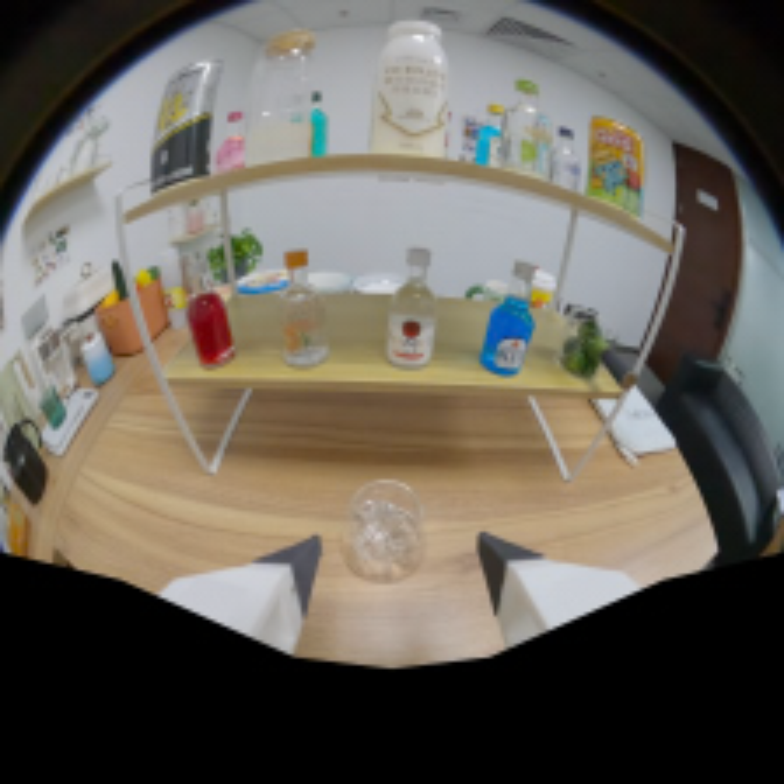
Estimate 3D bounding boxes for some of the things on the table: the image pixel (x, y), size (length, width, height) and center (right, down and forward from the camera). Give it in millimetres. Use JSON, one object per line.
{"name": "clear glass cup", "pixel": [386, 544], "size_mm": [79, 72, 75], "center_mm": [-7, 136, 262]}

